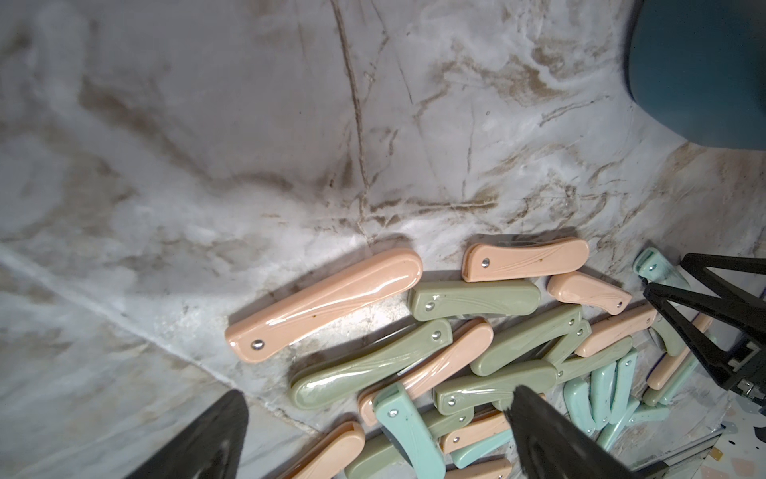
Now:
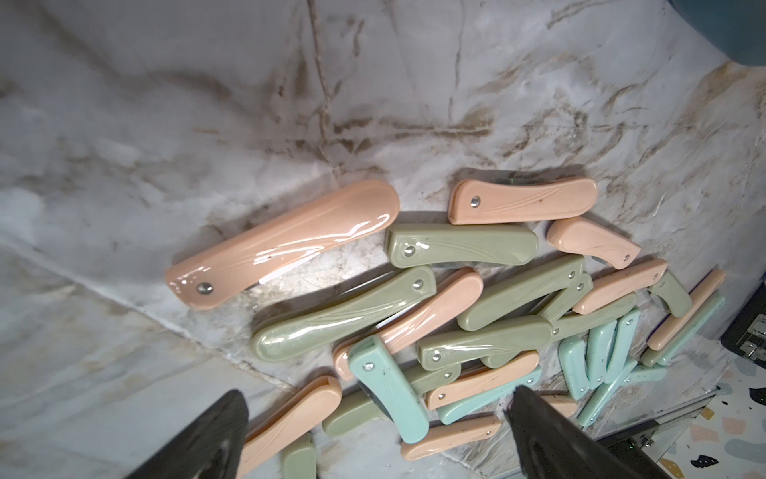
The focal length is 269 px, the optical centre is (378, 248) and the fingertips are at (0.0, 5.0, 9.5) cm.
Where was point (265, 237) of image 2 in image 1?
[310, 299]
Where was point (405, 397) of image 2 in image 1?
[425, 442]
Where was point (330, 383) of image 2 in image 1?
[355, 428]
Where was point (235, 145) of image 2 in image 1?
[292, 225]
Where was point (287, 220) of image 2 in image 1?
[329, 285]
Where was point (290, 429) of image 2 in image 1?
[316, 475]
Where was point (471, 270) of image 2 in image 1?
[482, 321]
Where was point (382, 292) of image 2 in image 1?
[405, 343]
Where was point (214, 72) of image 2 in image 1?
[282, 172]
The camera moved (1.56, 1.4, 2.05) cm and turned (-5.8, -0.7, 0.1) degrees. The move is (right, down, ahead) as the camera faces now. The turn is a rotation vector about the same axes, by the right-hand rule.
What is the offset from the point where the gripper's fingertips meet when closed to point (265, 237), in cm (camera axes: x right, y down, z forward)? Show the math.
Same point in image 1: (310, 299)
Lens distortion: small
Corrected for the turn = (310, 299) rotated by (5.8, 0.7, -0.1) degrees = (314, 271)
Parallax in x = 314 - 265 = 49 px
Pixels from centre = 314 - 378 = -64 px
Depth = (focal length × move right - pixels from centre × move ahead) / parallax = (269 × 1.56 - (-64) × 2.05) / 49 = (419.64 - (-131.2)) / 49 = 550.84 / 49 = 11.2 cm
Right of the camera = (x - centre x) × depth / focal length = (265 - 378) × 11.2 / 269 = -4.7 cm
Down from the camera = (y - centre y) × depth / focal length = (237 - 248) × 11.2 / 269 = -0.5 cm
Offset = (right, down, depth) - fingertips = (-4.7, -0.5, 11.2) - (0.0, 5.0, 9.5) = (-4.7, -5.5, 1.7) cm
If I closed now, would that point be between the fingertips? no
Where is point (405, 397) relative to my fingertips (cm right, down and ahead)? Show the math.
Same point in image 1: (425, 442)
Lens distortion: small
Corrected for the turn = (425, 442) rotated by (5.8, 0.7, -0.1) degrees = (426, 404)
Parallax in x = 426 - 405 = 21 px
Pixels from centre = 426 - 378 = 48 px
Depth = (focal length × move right - pixels from centre × move ahead) / parallax = (269 × 1.56 - 48 × 2.05) / 21 = (419.64 - 98.4) / 21 = 321.24 / 21 = 15.3 cm
Right of the camera ≈ 1.6 cm
Down from the camera ≈ 7.9 cm
Offset = (right, down, depth) - fingertips = (1.6, 7.9, 15.3) - (0.0, 5.0, 9.5) = (1.6, 2.9, 5.8) cm
If I closed now, would that point be between the fingertips? no
